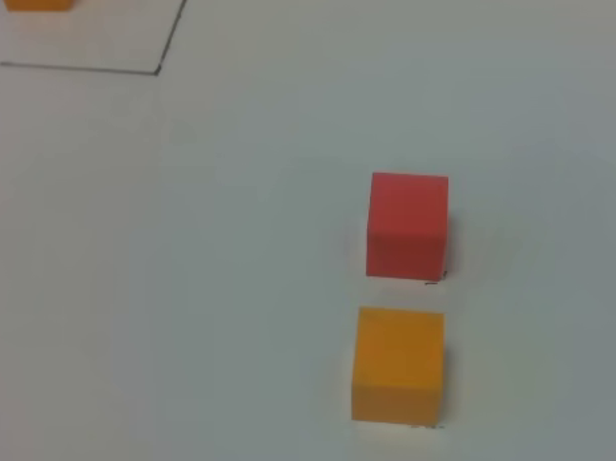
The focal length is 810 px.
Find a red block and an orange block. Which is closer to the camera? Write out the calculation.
Red block: at (410, 225), depth ~ 41.0 cm
Orange block: at (399, 362), depth ~ 36.7 cm
Depths: 36.7 < 41.0
Closer to the camera: orange block
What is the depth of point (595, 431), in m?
0.396
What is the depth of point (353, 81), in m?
0.527
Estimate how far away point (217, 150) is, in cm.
48.8
